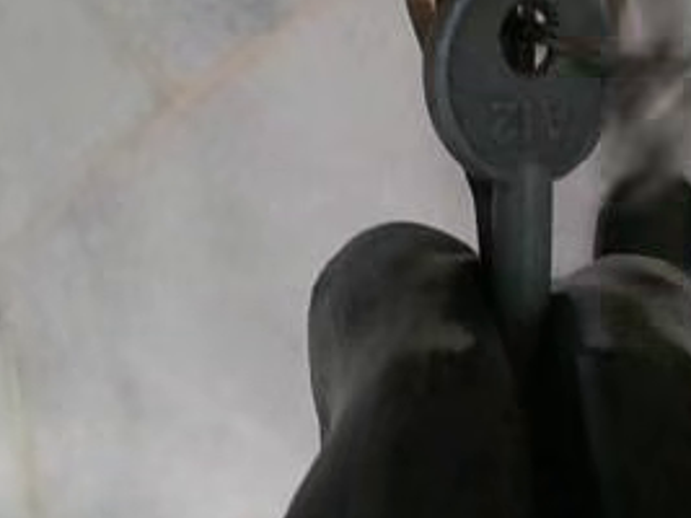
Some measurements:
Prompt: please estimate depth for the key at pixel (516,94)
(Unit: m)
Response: Approx. 0.084m.

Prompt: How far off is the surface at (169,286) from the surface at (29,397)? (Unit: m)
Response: Approx. 0.118m.

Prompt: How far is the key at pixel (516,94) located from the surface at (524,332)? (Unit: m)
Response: Approx. 0.019m.

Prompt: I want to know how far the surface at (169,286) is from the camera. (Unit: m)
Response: Approx. 0.657m.

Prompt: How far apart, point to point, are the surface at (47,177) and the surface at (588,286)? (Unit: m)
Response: Approx. 0.618m.

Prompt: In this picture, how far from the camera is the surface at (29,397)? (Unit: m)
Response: Approx. 0.683m.

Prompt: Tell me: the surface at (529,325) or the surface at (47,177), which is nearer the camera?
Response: The surface at (529,325).

